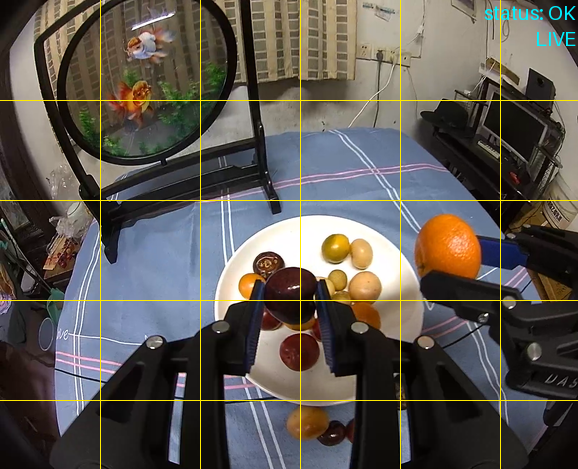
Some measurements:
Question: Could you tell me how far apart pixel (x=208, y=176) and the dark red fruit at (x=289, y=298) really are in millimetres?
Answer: Roughly 330mm.

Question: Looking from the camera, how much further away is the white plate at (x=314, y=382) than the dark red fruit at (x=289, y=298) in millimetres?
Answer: It's 91mm deeper.

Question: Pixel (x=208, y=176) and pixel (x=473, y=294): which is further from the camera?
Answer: Pixel (x=208, y=176) is the farther one.

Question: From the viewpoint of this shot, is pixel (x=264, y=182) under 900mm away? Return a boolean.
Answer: True

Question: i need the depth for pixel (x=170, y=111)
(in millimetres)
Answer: Its depth is about 266mm.

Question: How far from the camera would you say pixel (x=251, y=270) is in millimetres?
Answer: Maybe 290mm.

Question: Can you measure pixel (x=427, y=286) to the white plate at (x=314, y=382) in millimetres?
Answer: About 180mm apart.

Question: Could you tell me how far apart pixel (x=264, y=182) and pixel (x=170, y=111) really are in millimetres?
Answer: Roughly 208mm in a straight line.

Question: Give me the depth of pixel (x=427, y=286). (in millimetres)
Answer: Roughly 90mm from the viewpoint.

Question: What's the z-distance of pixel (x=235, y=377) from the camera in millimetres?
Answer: I'd say 208mm.

